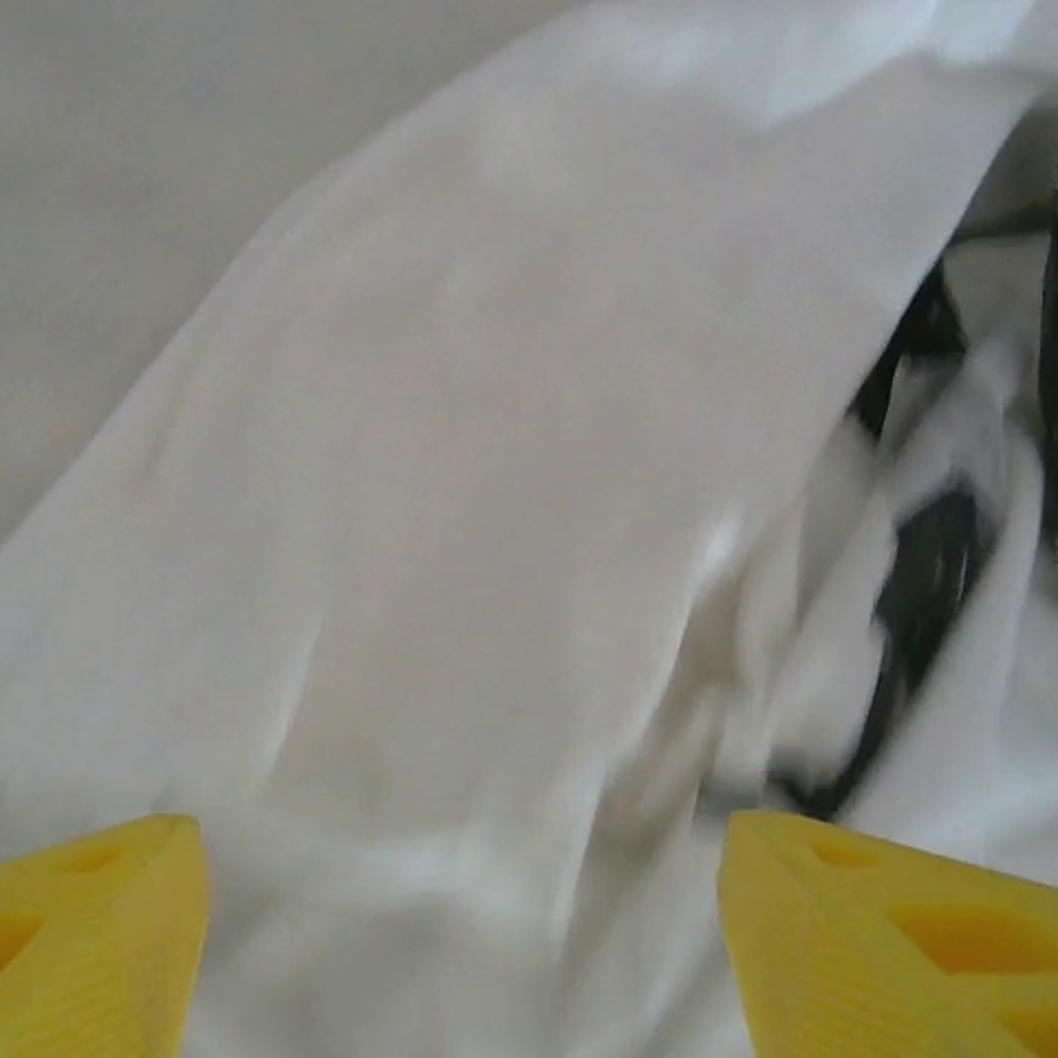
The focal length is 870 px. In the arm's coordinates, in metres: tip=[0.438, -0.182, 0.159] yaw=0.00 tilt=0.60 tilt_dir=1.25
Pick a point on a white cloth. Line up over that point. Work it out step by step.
White cloth: pixel (490, 486)
Going straight down, the gripper lands at: (349, 725)
Offset right in the image ≈ 0.038 m
Offset up in the image ≈ 0.064 m
Image right, in the arm's axes = (cos(yaw), sin(yaw)) = (cos(0.00), sin(0.00)) = (1.000, 0.000)
Image up, in the arm's axes = (-sin(yaw), cos(yaw)) = (0.000, 1.000)
Move = offset right × image right + offset up × image up = 0.038 × (1.000, 0.000) + 0.064 × (0.000, 1.000) = (0.038, 0.064) m
New position = tip + move = (0.438, -0.182) + (0.038, 0.064) = (0.476, -0.118) m
Distance to move = √(0.038² + 0.064²) = 0.074 m
Lined up before the move (within 0.02 m)? 0.074 ≥ 0.02, so no
